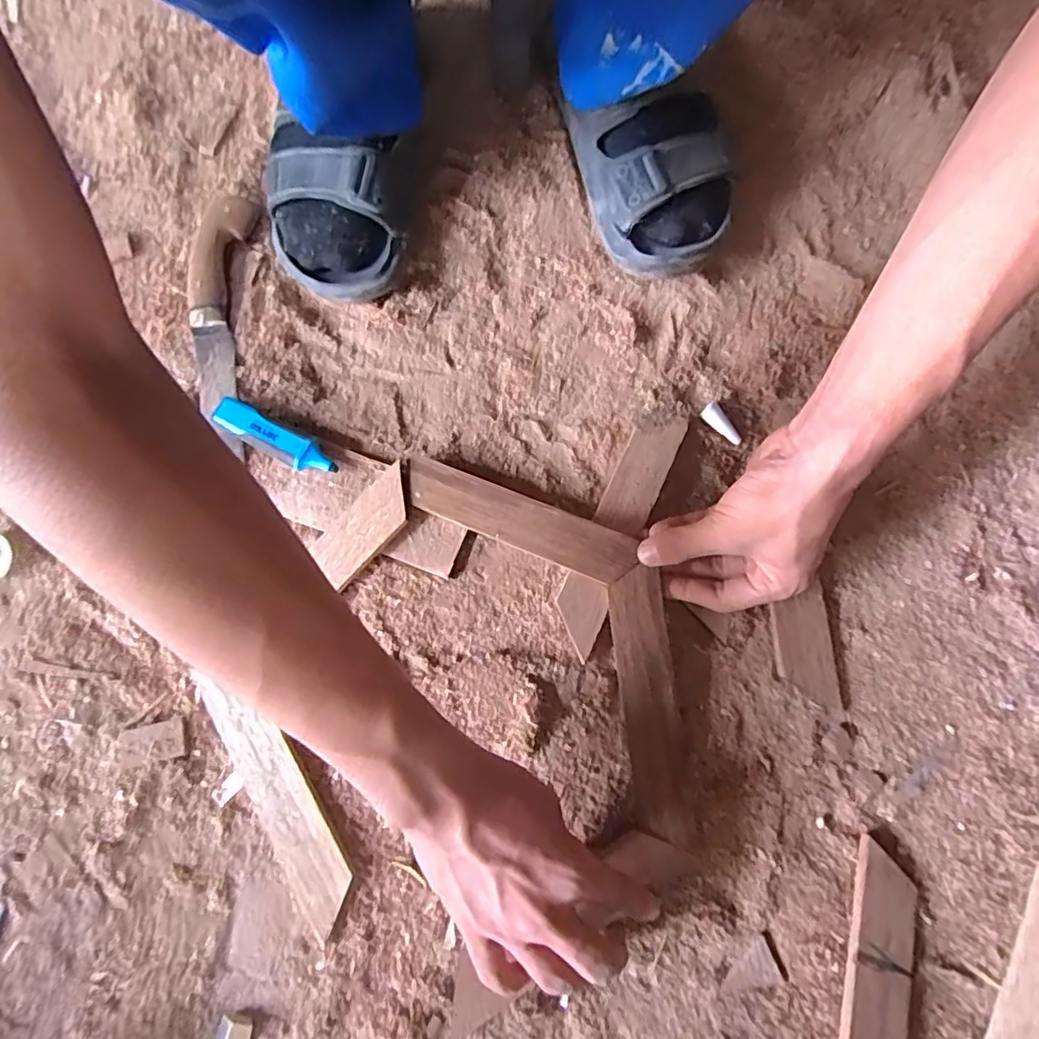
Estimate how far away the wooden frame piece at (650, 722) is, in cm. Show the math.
Edge pixels: (639, 564), (675, 845)
True size: about 18.6 cm
Size in pixels = sqrt((675 - 639)^2 + (845 - 564)^2) = 283 px
Focal length: about 600 px
Distance from the camera = focal length * true size / size in pixels = 600 * 18.6 / 283 = 39.4 cm
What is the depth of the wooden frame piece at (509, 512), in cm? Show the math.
Edge pixels: (409, 477), (634, 566)
True size: about 17.1 cm
Size in pixels = sqrt((634 - 409)^2 + (566 - 477)^2) = 242 px
Distance from the camera = focal length * true size / size in pixels = 600 * 17.1 / 242 = 42.4 cm
